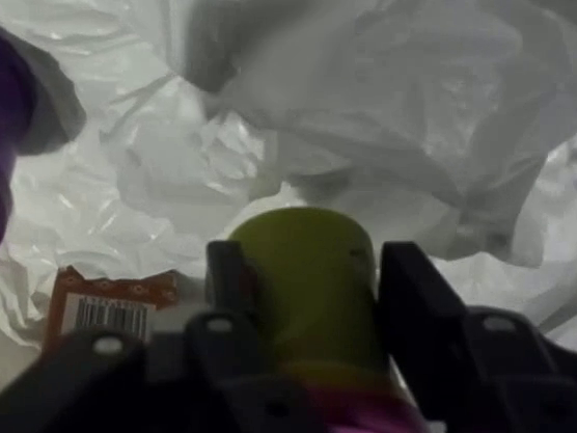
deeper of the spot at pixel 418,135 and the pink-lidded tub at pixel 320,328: the spot at pixel 418,135
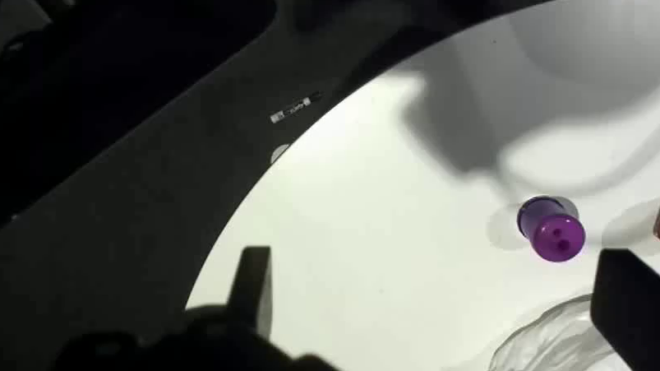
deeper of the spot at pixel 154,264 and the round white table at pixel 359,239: the spot at pixel 154,264
